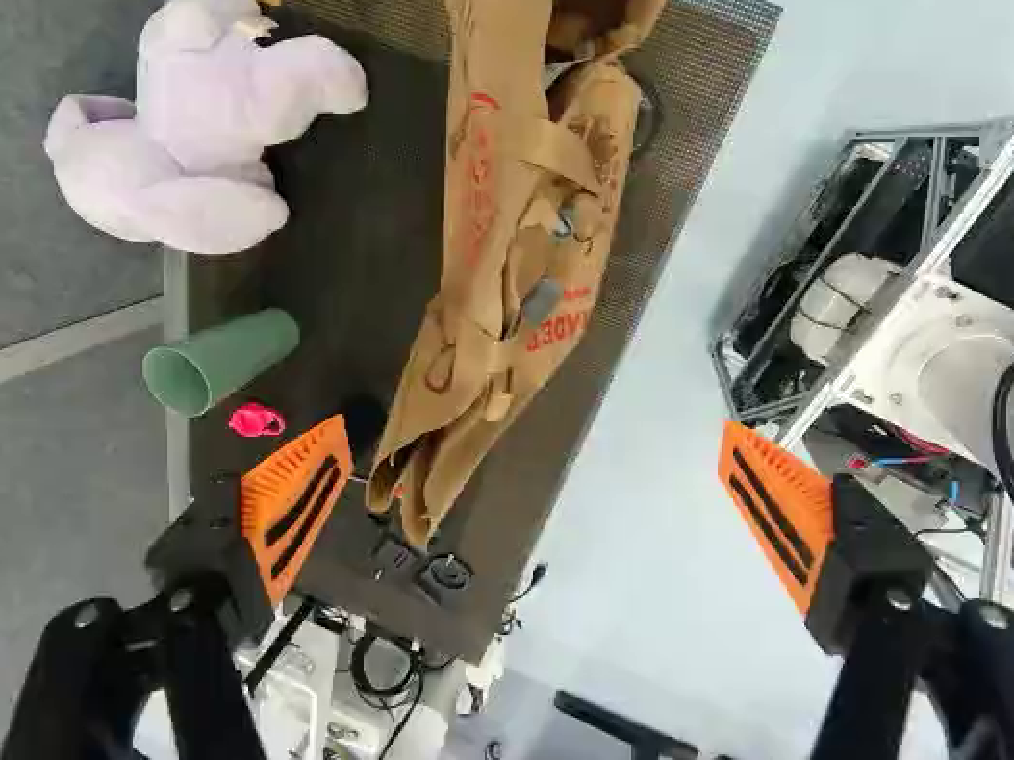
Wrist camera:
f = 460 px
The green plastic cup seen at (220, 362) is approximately 8.2 cm in width.
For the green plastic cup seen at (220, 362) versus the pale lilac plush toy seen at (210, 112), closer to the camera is the pale lilac plush toy.
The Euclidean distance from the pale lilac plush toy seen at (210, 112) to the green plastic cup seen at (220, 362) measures 26.6 cm.
